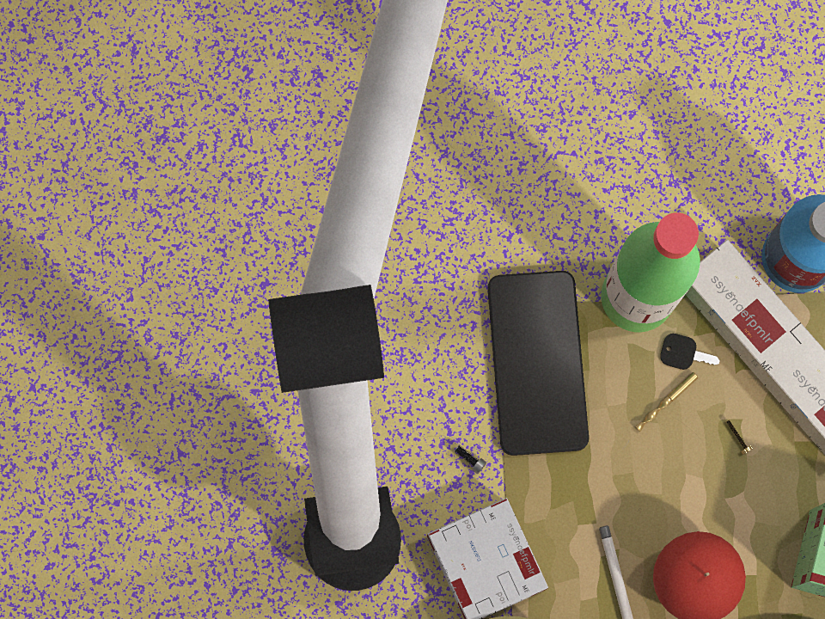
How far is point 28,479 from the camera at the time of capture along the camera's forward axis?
5.660 ft

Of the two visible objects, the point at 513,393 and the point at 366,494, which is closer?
the point at 366,494

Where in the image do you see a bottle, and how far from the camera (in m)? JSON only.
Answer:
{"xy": [651, 273], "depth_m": 1.594}

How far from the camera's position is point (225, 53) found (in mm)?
1794

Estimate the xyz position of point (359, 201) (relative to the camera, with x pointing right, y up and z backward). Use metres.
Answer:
(-0.033, 0.068, -1.367)

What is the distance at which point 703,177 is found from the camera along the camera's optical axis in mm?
1783

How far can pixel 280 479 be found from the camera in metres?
1.729

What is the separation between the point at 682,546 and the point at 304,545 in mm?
293

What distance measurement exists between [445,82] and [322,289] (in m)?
0.515

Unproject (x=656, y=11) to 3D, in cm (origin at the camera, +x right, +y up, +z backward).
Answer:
(20.4, 24.9, -180.9)

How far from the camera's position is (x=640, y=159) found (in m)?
1.785

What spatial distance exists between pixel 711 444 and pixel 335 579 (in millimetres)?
322

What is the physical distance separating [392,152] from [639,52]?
45.9 cm

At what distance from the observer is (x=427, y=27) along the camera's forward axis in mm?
1492

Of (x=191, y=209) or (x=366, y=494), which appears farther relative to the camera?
(x=191, y=209)

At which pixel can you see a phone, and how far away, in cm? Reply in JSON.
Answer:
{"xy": [538, 363], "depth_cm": 174.1}

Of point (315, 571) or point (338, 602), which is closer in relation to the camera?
point (315, 571)

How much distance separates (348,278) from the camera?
1323 mm

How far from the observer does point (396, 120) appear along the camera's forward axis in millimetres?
1423
